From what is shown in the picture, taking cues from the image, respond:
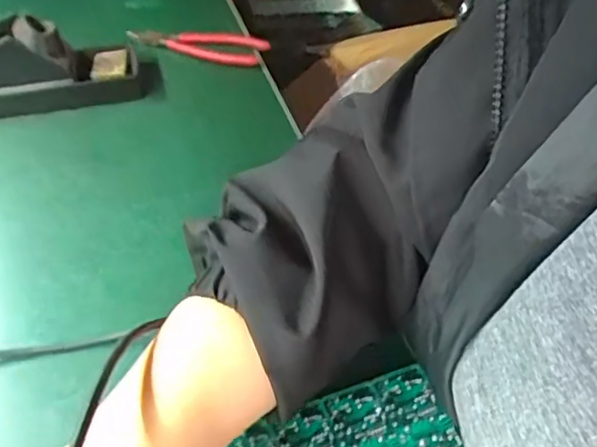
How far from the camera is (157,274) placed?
0.42 meters

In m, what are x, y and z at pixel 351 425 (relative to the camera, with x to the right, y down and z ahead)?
(0.030, 0.117, 0.332)

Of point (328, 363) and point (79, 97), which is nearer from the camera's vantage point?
point (328, 363)

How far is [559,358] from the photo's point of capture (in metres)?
0.21

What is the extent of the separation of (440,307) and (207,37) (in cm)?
45.5

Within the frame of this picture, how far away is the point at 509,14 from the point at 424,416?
22.3 centimetres

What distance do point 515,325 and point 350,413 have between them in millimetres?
142

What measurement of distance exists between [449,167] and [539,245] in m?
0.06

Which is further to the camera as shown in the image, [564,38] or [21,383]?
[21,383]

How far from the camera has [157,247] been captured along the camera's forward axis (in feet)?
1.43

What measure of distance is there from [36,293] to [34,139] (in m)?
0.18

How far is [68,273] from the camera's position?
419mm

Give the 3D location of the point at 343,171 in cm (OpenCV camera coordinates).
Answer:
(2.3, -2.7, 29.4)

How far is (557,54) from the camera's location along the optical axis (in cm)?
21.3

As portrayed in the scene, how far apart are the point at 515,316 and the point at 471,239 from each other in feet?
0.12

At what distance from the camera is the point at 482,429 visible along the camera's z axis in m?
0.25

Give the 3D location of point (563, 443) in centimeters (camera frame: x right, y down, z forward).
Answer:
(9.6, 8.0, 20.8)

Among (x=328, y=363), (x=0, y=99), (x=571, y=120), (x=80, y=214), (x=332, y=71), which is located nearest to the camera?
(x=571, y=120)

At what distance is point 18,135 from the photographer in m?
0.52

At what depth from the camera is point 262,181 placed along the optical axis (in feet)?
1.00

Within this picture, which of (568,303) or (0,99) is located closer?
(568,303)

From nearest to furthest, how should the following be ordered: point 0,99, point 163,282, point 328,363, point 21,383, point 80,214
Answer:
point 328,363
point 21,383
point 163,282
point 80,214
point 0,99

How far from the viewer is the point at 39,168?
0.50 metres
